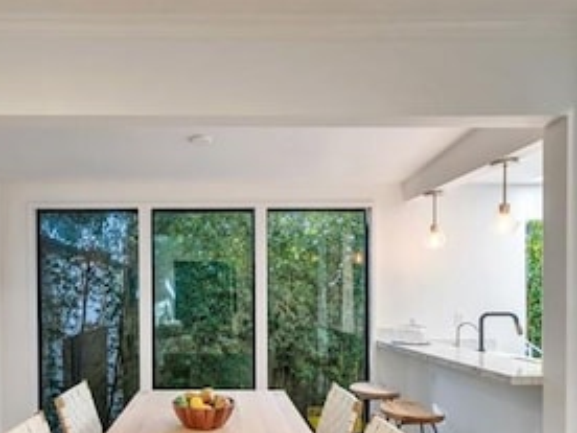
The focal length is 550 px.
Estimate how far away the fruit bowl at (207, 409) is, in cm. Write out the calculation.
Edges: (173, 409), (234, 409)
Actual span ≈ 26.8 cm
Apparent span = 234 - 173 = 61 px
Depth = focal length * actual span / apparent span = 550 * 26.8 / 61 = 241.6 cm
